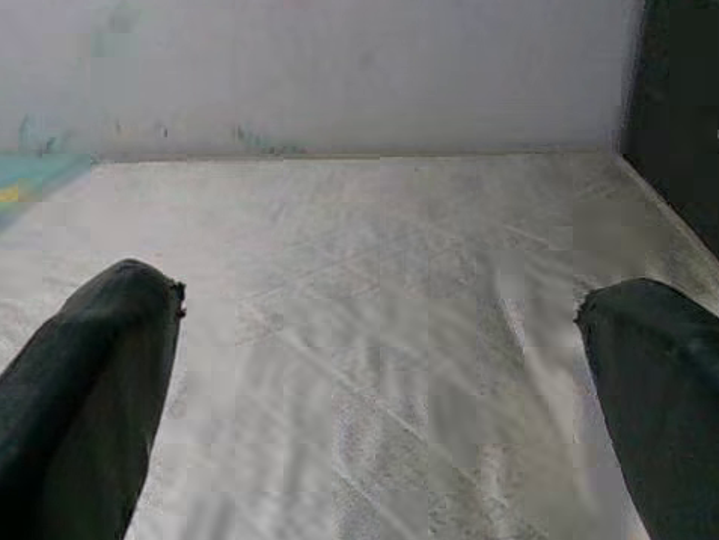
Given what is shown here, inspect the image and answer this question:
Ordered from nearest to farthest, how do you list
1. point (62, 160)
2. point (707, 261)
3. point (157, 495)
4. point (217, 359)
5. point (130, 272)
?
point (130, 272) → point (157, 495) → point (217, 359) → point (707, 261) → point (62, 160)

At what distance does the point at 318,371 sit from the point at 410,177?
616 millimetres

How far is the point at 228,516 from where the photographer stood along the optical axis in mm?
570

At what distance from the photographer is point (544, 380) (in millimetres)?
709

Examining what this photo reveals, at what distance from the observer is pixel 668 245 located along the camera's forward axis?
972mm

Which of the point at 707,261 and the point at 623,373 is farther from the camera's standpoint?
the point at 707,261

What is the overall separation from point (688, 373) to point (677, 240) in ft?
3.327

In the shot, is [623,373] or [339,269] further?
[339,269]

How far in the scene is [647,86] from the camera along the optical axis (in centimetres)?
117.0

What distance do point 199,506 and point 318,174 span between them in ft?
2.761

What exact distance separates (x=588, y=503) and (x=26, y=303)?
31.88 inches

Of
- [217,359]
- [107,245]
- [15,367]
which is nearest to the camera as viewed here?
[15,367]

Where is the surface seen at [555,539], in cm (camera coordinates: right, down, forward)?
(17.2, 23.7, 54.7)

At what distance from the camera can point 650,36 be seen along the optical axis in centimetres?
115.5

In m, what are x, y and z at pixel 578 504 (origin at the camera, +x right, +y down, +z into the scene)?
(0.202, 0.218, 0.578)

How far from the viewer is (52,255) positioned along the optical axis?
1039mm

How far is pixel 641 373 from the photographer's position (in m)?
0.086

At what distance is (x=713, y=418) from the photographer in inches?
2.78

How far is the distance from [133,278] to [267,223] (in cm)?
103.4

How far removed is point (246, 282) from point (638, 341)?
34.30 inches

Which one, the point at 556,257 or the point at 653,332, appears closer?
the point at 653,332

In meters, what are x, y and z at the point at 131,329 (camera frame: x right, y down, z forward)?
(-0.029, 0.008, 0.077)

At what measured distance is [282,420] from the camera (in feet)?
2.224
